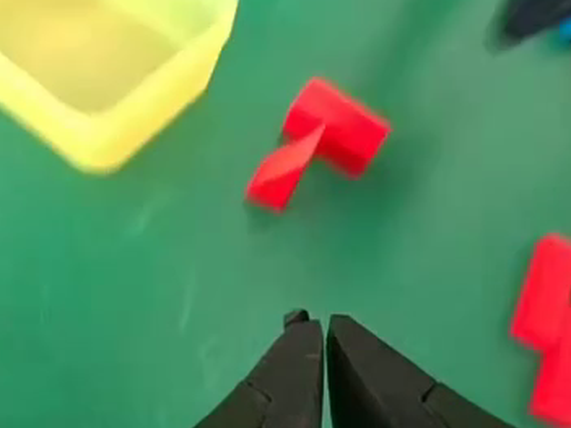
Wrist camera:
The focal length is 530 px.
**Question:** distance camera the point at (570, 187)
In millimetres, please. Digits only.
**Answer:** 392

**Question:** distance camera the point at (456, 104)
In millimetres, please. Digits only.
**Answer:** 402

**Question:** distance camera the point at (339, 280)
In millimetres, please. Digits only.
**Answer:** 313

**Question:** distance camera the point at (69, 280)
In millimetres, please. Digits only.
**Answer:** 278

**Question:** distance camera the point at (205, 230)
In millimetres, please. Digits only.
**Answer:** 310

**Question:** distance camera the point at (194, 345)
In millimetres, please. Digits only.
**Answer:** 275

